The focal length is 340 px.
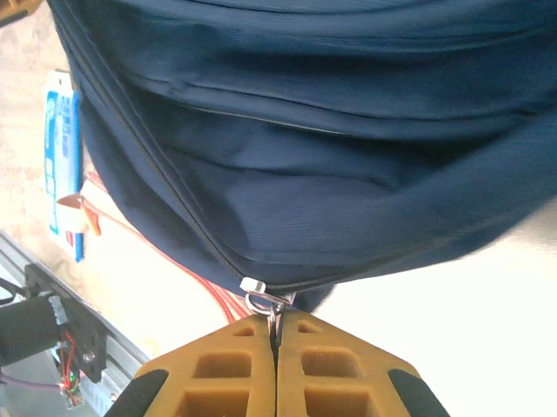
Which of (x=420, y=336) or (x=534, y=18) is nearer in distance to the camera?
(x=534, y=18)

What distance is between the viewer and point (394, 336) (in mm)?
167

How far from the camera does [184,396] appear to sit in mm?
58

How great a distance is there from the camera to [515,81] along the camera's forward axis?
106 millimetres

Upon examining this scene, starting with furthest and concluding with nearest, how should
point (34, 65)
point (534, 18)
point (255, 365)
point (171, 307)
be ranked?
point (34, 65)
point (171, 307)
point (534, 18)
point (255, 365)

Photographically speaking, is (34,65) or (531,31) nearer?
(531,31)

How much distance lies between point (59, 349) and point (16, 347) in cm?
7.8

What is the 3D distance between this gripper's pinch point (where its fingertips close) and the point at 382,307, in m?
0.092

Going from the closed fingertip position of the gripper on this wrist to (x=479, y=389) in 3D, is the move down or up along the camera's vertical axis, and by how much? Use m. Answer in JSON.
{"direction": "down", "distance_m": 0.045}

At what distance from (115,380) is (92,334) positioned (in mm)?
54

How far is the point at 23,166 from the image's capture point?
0.446 metres

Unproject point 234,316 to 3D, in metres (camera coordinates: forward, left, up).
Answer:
(0.199, 0.024, -0.064)

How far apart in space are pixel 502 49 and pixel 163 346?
0.994ft

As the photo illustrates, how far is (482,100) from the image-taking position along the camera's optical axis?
111 mm

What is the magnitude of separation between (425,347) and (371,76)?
12.3 cm

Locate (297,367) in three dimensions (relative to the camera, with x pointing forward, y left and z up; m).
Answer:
(0.065, -0.004, -0.030)

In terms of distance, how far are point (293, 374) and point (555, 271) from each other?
11.9 centimetres

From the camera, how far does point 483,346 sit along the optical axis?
14.3 cm

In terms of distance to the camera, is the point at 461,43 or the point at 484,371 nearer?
the point at 461,43

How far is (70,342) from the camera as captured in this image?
0.389m

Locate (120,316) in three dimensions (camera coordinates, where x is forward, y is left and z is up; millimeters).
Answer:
(334, 153, -108)

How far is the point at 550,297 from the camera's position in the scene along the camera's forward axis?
0.419ft

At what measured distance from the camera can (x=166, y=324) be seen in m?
0.285

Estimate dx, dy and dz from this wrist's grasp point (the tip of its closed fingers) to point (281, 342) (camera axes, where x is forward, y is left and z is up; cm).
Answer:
(-2.0, 0.0, 0.4)

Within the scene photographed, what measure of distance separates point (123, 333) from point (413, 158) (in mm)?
323

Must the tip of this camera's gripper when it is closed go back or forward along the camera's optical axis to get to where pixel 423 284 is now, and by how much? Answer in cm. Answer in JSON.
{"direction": "forward", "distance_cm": 6.1}

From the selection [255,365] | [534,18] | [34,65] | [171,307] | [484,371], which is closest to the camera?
[255,365]
